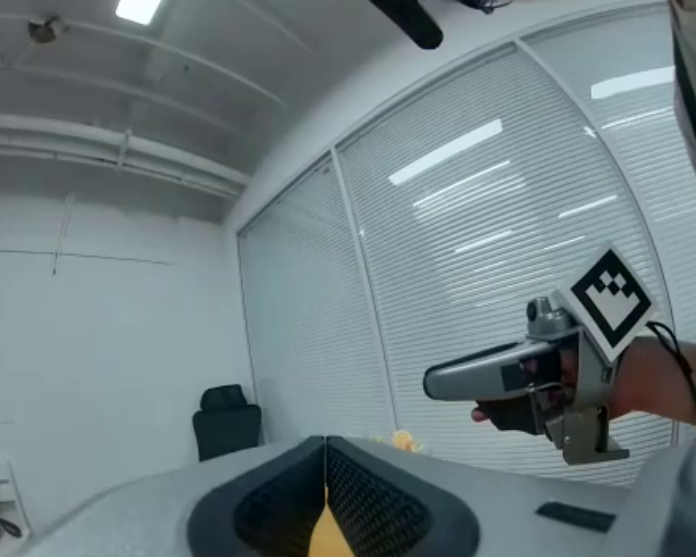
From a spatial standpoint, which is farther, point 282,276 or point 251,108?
point 251,108

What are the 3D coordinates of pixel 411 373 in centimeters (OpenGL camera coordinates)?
(27.7, -39.7, -95.5)

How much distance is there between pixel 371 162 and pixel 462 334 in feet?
3.104

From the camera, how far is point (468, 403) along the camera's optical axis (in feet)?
2.620

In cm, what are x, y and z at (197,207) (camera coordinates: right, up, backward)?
(-142.1, 73.6, -205.3)

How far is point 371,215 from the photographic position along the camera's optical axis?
119.3cm

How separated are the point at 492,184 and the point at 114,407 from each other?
2375mm

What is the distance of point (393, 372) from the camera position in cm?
100.0

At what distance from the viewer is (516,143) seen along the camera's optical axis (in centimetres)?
83.9

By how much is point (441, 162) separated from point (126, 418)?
232.0cm

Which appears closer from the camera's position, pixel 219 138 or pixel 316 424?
pixel 316 424

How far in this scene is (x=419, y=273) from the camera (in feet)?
3.316

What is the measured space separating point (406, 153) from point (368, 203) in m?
0.308

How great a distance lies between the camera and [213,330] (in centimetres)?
174.2

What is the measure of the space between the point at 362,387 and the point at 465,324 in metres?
0.560

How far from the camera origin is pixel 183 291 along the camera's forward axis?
1666mm

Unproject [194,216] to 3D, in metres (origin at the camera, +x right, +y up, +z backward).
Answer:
(-1.413, 0.627, -1.991)

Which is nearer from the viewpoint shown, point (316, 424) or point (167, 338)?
point (316, 424)

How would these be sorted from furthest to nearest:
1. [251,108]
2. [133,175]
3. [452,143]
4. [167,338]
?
[251,108], [133,175], [167,338], [452,143]

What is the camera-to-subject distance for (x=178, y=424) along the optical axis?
125.2 centimetres

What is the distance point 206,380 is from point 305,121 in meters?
2.084

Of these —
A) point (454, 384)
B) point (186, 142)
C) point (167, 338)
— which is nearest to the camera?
point (454, 384)

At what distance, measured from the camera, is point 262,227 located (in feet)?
5.744
